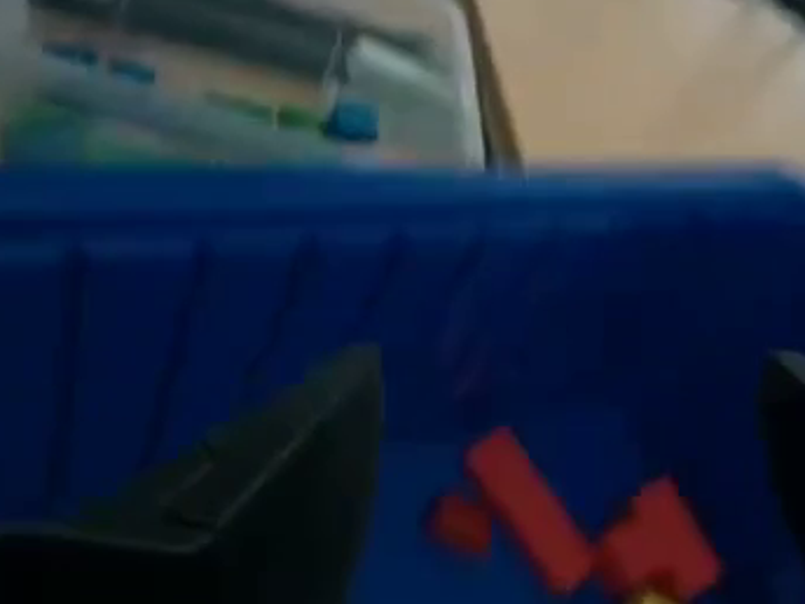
In the real world, how long is the flat-faced red plastic block located at <520, 497>? [mm] Number only. -> 92
What does the flat-faced red plastic block located at <520, 497> measure across? [mm] Number only. -> 32
